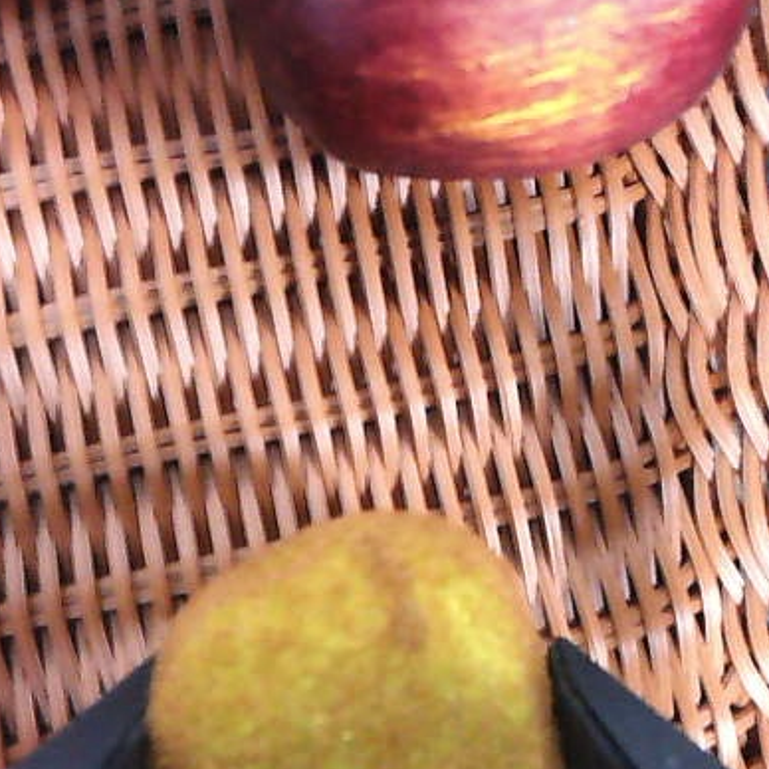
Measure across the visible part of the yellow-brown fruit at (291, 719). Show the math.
Physical size ≈ 4.5 cm
Edge pixels: (147, 719), (553, 719)
Size in the image = 553 − 147 = 406 px
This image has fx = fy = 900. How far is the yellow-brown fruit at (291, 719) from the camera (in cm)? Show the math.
Depth = focal length × physical size / size in the image = 900 × 4.5 / 406 = 10.0 cm
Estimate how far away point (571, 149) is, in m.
0.11
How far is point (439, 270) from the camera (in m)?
0.15
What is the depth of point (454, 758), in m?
0.10
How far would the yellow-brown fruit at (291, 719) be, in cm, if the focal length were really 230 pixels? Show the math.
Depth = focal length × physical size / size in the image = 230 × 4.5 / 406 = 2.5 cm
